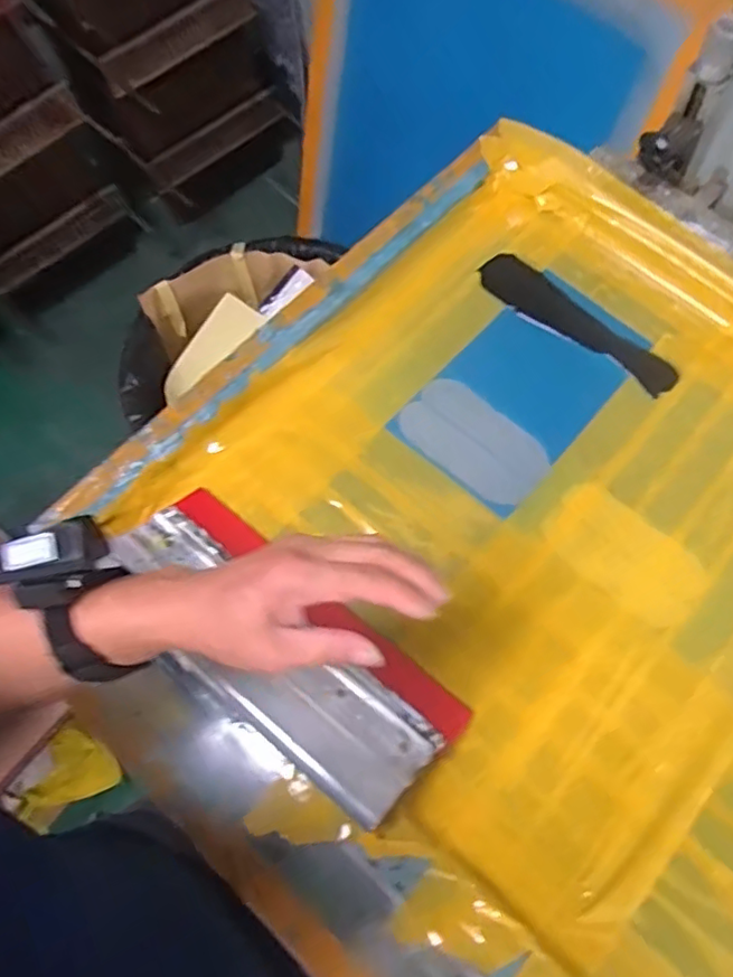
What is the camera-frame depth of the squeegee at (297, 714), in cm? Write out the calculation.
Opposite edges: (125, 533), (419, 776)
True span across the view ≈ 33.5 cm
Apparent span = √((419 − 125)² + (776 − 533)²) = 381 px
Focal length ≈ 640 px
Distance = focal length × true span ÷ apparent span = 640 × 33.5 ÷ 381 = 56.3 cm
